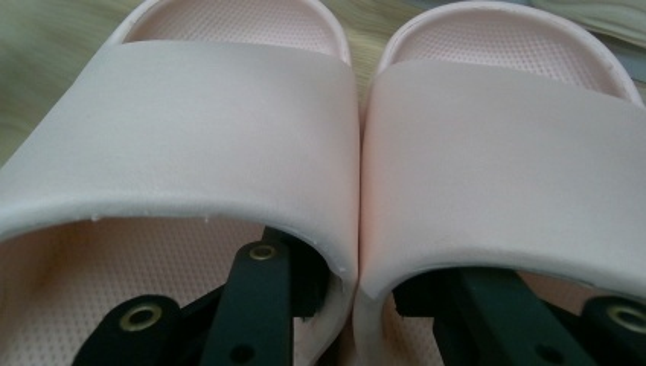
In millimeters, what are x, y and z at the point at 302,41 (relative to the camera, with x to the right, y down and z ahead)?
(-10, -72, 168)

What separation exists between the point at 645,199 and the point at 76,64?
29.1cm

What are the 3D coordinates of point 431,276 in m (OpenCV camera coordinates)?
(0.025, 0.021, 0.076)

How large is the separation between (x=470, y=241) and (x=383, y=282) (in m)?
0.02

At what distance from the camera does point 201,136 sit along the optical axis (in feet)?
0.26

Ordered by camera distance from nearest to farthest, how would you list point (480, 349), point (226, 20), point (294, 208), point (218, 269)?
point (480, 349) < point (294, 208) < point (218, 269) < point (226, 20)

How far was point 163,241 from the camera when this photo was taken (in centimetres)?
13.3

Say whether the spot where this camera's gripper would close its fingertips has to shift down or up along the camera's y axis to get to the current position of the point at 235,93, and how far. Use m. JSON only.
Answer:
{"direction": "up", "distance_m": 0.033}

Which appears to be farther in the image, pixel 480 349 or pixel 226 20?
pixel 226 20

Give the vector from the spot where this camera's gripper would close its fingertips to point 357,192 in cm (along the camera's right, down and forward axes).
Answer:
(0.1, -0.6, -1.9)

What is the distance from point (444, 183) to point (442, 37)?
0.10 m

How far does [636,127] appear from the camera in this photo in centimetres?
9.2

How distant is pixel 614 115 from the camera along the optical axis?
0.09 meters

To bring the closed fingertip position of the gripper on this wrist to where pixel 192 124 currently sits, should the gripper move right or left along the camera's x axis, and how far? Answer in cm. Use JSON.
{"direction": "left", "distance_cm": 4.1}

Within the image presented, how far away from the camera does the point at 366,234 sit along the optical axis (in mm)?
84

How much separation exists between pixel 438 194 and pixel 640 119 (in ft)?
0.23

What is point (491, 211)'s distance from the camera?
0.07 m

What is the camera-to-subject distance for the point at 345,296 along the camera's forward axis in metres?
0.08

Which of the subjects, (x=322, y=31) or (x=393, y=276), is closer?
(x=393, y=276)

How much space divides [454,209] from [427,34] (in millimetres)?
106

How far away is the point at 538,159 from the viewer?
80 mm

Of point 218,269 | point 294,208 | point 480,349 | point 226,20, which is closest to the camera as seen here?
point 480,349

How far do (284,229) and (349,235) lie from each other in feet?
0.06

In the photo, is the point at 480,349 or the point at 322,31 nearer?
the point at 480,349

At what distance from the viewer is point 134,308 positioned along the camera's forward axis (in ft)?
0.20

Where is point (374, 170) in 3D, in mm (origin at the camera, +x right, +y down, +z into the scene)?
(15, -4, 94)

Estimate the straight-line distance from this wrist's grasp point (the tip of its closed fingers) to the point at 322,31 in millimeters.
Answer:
101
